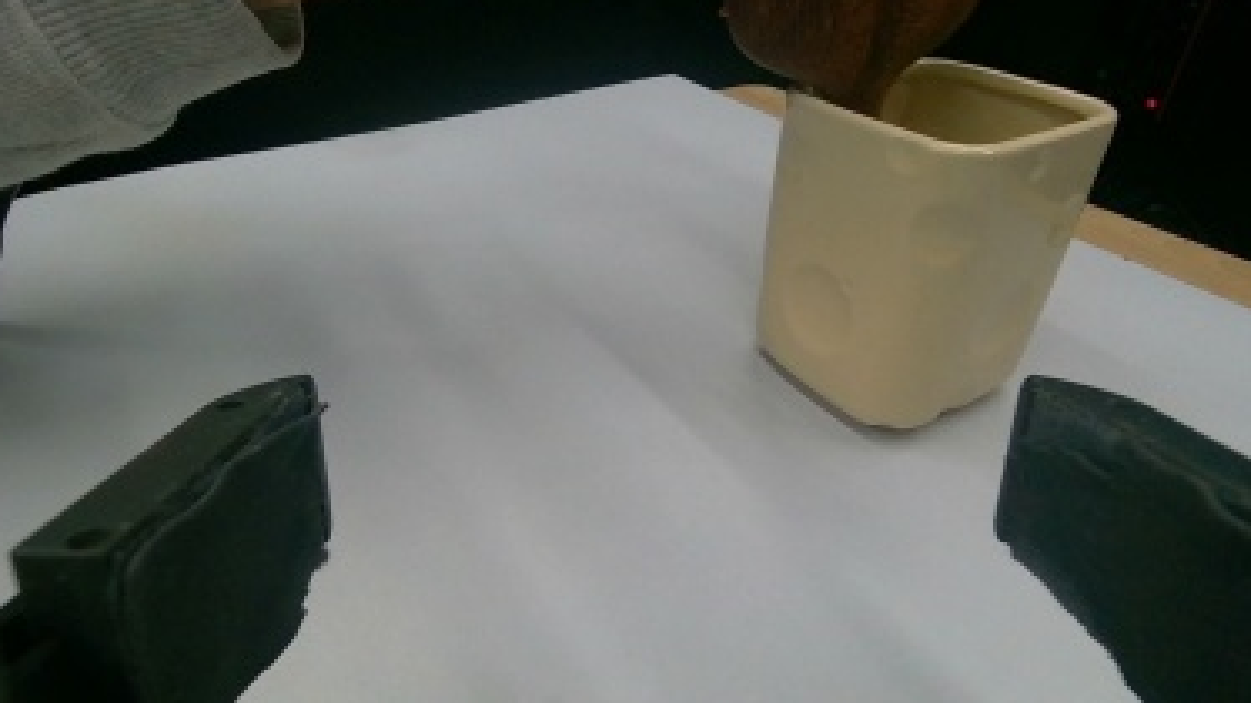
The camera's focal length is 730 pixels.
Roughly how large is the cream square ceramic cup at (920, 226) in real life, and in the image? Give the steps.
Real span: about 13.5 cm
Edge pixels: (867, 424), (965, 65)
Apparent span = sqrt((965 - 867)^2 + (424 - 65)^2) = 372 px
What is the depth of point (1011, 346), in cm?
26.1
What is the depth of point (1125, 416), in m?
0.08
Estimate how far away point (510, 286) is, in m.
0.35
